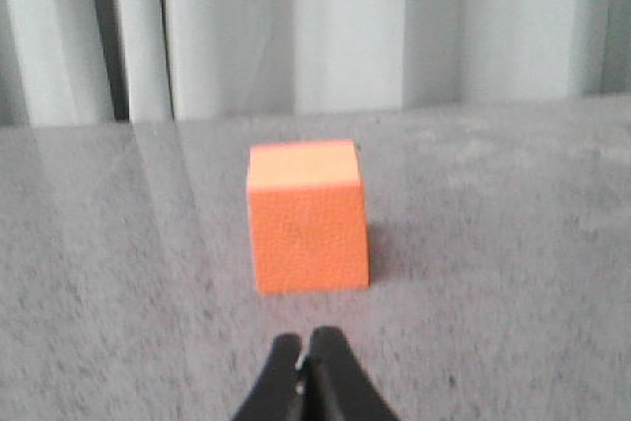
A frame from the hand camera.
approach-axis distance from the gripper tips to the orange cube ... 8 inches
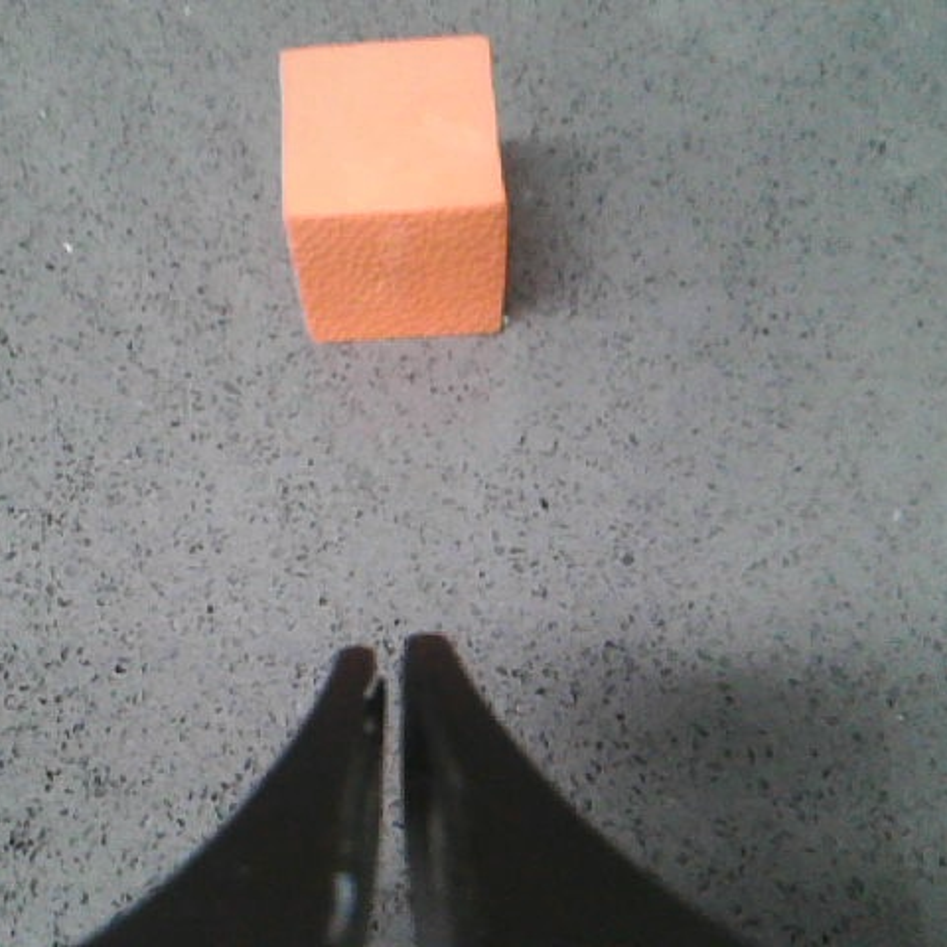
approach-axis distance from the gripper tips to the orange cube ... 6 inches
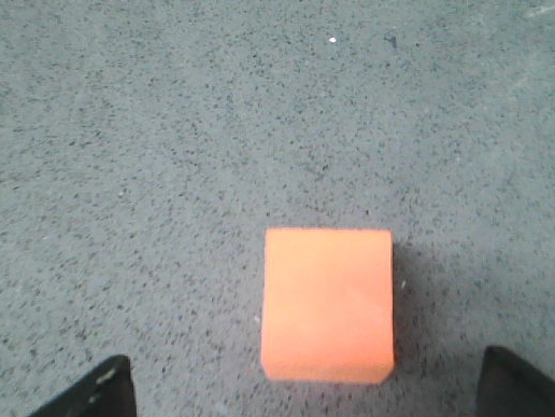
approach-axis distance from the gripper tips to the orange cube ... 4 inches
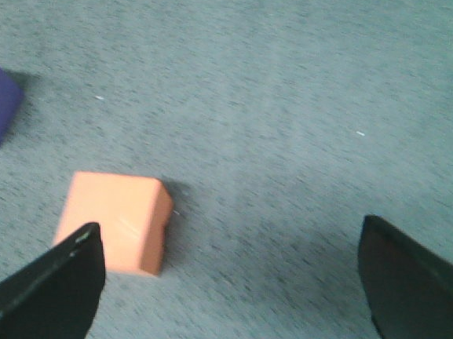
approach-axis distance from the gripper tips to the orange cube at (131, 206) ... 5 inches
